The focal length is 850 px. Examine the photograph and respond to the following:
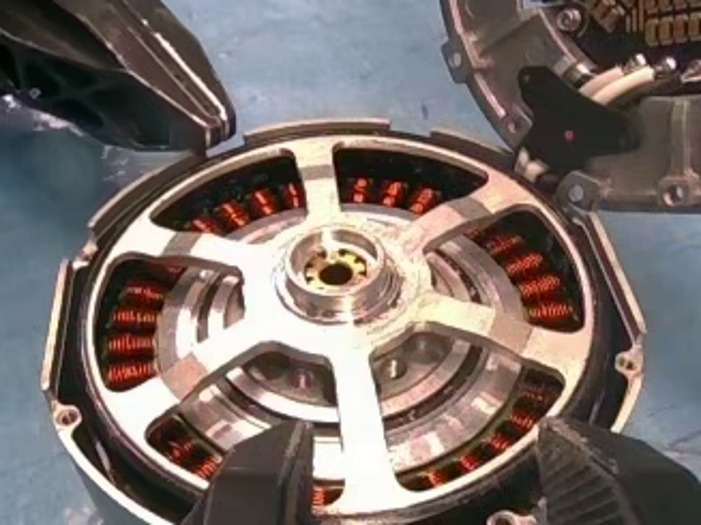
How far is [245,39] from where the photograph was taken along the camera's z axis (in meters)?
0.252

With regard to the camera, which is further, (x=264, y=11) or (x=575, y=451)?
(x=264, y=11)

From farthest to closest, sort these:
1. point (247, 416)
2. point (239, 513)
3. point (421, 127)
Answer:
point (421, 127) → point (247, 416) → point (239, 513)

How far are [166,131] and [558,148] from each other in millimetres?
73

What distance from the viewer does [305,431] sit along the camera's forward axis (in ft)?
0.325

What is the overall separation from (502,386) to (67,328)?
6.9cm

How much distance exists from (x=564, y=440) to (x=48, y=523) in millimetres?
97

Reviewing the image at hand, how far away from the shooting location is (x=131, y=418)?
120 mm

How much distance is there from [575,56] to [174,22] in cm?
7.6

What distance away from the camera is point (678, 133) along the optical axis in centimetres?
13.5

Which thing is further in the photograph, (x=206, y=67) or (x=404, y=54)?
(x=404, y=54)

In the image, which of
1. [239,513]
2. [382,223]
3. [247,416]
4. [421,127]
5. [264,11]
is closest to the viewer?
[239,513]

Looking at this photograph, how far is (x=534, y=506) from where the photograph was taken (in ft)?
0.345

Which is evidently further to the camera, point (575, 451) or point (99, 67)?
point (99, 67)

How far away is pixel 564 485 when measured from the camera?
89 millimetres

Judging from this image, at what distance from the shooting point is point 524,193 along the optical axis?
148 mm

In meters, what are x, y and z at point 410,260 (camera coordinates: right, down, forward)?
(0.009, 0.000, 0.136)

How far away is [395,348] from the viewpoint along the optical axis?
0.118 m

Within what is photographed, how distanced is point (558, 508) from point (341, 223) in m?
0.061

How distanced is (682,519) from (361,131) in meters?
0.104

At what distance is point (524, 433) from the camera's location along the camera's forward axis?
0.109m

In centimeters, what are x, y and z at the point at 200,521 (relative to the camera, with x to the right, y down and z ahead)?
(-1.4, 2.3, 7.4)

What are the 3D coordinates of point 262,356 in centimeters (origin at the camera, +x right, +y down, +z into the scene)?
(-1.3, 1.4, 12.0)
